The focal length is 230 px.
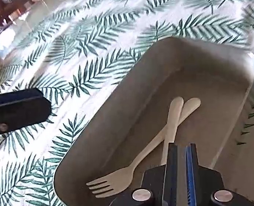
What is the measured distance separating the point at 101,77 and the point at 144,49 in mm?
78

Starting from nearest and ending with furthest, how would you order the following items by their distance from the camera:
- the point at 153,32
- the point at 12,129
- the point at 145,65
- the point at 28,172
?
the point at 12,129 < the point at 145,65 < the point at 28,172 < the point at 153,32

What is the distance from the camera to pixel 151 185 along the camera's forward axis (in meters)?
0.092

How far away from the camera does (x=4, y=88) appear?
0.453m

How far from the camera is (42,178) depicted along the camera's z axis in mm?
269

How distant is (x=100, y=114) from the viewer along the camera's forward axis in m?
0.222

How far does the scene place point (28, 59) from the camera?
0.484 metres

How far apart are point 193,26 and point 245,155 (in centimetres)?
22.7

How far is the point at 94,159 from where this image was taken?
22.7 centimetres

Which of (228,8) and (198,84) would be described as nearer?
(198,84)

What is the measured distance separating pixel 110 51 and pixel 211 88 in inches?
7.56

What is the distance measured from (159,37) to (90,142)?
211 millimetres

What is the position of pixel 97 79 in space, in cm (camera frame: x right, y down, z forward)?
(-4.5, -3.5, 34.0)

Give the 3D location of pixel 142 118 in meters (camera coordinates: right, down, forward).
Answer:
(0.018, 0.018, 0.262)

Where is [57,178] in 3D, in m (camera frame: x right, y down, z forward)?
(-0.066, 0.067, 0.194)

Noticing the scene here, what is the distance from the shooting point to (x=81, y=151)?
0.699 ft

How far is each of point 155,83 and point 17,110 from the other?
176 mm

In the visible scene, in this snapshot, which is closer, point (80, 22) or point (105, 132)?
point (105, 132)

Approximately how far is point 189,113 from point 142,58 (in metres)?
0.078

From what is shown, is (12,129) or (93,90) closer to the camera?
(12,129)

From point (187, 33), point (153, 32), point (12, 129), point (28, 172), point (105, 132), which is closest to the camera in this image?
point (12, 129)

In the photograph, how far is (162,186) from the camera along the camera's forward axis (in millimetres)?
89

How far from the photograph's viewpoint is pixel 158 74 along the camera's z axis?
27.3 centimetres
